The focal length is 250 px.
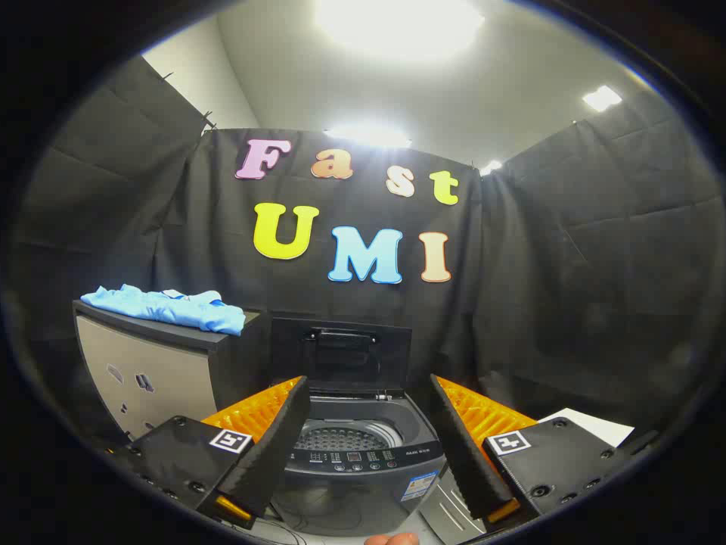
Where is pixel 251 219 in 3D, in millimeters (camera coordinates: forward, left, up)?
(1109, 549, 299)

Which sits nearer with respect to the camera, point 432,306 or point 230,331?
point 230,331

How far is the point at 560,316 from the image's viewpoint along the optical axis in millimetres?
762

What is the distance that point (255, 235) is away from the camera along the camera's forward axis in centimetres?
110.3

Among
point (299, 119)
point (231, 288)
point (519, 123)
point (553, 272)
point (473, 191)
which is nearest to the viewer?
point (553, 272)

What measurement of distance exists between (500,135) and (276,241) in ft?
8.24

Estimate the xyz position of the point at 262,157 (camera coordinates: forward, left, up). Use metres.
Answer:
(1.158, 0.568, 0.738)

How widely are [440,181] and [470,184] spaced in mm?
197

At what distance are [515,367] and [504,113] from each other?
245.1cm

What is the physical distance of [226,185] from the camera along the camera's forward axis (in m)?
1.07

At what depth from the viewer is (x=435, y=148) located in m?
2.49

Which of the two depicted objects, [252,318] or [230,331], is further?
[252,318]

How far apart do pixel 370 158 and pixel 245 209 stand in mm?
744

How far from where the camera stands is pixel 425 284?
1192 mm

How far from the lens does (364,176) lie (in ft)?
4.04

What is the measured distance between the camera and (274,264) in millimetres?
1104

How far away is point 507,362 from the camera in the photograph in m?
0.94

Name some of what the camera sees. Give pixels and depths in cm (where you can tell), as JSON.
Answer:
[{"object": "dark cabinet", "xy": [147, 363]}, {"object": "light blue garment", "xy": [167, 307], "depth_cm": 30.8}, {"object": "small grey top-loading washing machine", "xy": [358, 461], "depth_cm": 34.5}, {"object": "white sheet", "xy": [586, 425]}]
